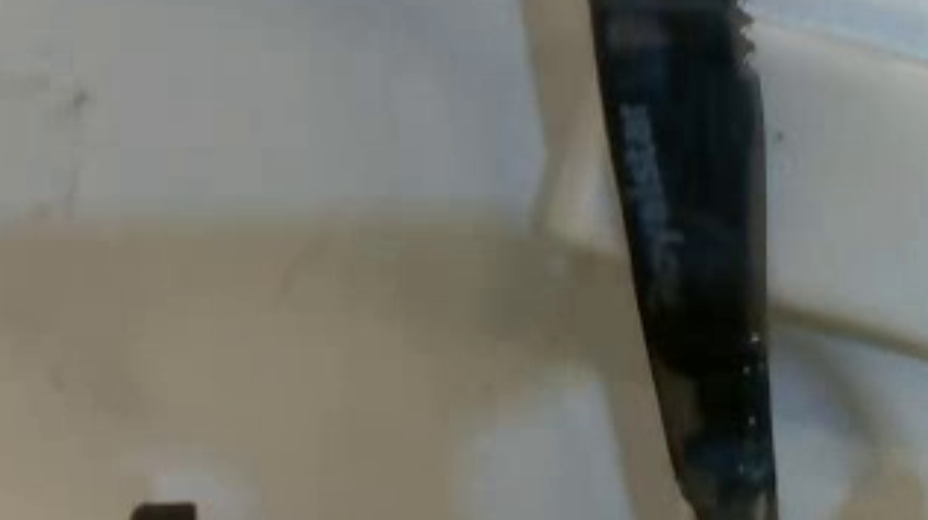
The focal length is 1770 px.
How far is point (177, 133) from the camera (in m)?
0.228
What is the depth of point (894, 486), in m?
0.217
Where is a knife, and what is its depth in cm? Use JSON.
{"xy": [682, 107], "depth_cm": 20.0}
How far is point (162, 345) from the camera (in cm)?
23.0
